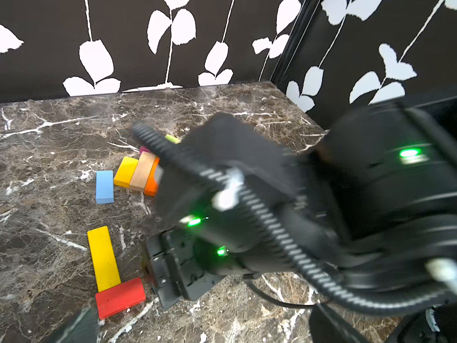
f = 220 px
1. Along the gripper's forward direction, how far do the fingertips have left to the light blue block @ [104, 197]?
Counting only the direction the gripper points, the light blue block @ [104, 197] is ahead of the jaw tips by 272mm.
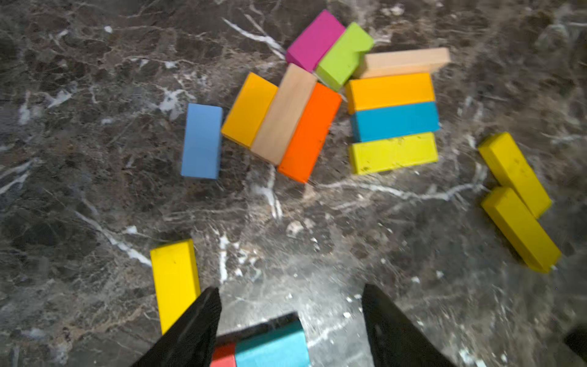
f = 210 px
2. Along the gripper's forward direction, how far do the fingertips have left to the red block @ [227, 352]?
Counting only the direction the gripper points, the red block @ [227, 352] is ahead of the jaw tips by 30mm.
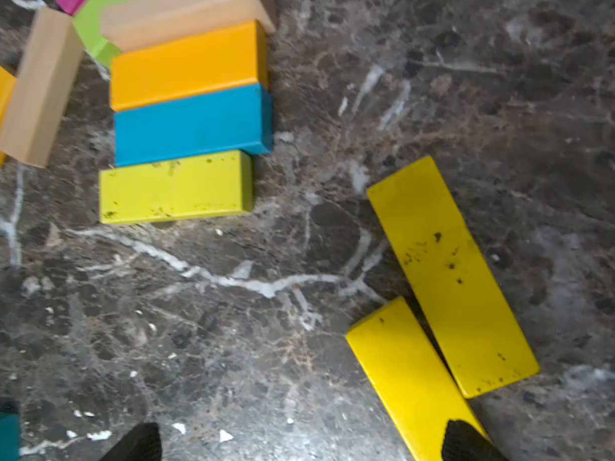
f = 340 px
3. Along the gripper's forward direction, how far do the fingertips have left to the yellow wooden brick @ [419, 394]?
Counting only the direction the gripper points, the yellow wooden brick @ [419, 394] is ahead of the jaw tips by 38mm.
